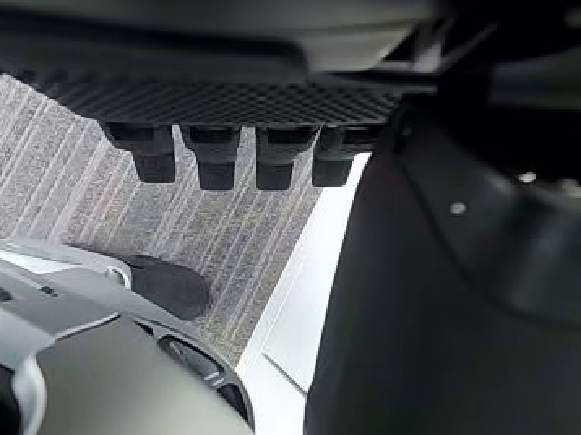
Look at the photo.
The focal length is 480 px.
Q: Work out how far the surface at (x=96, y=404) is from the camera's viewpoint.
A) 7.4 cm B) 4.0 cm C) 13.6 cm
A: A) 7.4 cm
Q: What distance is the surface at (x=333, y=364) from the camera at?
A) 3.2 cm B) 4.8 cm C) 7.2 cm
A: C) 7.2 cm
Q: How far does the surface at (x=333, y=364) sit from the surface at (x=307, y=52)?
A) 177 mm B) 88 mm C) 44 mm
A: C) 44 mm
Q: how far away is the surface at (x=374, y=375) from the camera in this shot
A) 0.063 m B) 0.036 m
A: A) 0.063 m
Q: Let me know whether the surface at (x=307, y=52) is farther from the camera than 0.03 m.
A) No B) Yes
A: B) Yes
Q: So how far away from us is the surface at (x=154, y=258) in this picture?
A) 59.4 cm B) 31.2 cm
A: A) 59.4 cm
